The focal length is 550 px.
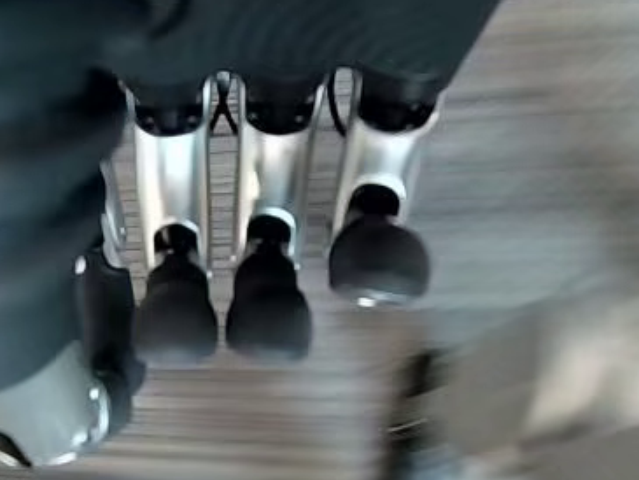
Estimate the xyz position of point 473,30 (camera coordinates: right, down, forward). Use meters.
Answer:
(0.020, -0.027, 0.087)

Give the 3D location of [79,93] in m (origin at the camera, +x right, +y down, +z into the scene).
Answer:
(-0.027, -0.017, 0.063)

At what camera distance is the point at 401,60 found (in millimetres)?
87

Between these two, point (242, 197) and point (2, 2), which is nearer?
point (2, 2)

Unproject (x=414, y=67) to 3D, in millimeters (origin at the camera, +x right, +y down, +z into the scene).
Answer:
(13, -24, 90)

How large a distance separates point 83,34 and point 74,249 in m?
0.029

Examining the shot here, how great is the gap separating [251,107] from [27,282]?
2.70 inches

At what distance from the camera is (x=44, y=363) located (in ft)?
0.259

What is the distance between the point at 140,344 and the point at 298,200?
0.051 meters

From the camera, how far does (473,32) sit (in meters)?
0.087

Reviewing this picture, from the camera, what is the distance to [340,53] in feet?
0.266

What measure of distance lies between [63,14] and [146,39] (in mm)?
11

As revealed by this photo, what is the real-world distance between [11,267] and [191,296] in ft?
0.180

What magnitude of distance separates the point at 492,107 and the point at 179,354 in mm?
525

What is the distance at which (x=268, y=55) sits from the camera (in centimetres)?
7.6

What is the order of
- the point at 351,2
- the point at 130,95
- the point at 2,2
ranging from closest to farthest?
the point at 2,2 → the point at 351,2 → the point at 130,95

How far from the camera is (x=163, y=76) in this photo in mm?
71

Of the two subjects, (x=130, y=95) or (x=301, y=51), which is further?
(x=130, y=95)

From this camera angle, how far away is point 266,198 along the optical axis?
13.2 cm

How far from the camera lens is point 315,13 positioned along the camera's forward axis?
0.239 feet

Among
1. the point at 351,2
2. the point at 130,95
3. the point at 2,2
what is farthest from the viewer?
the point at 130,95

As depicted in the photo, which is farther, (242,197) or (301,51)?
(242,197)

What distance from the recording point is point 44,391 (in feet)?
0.270
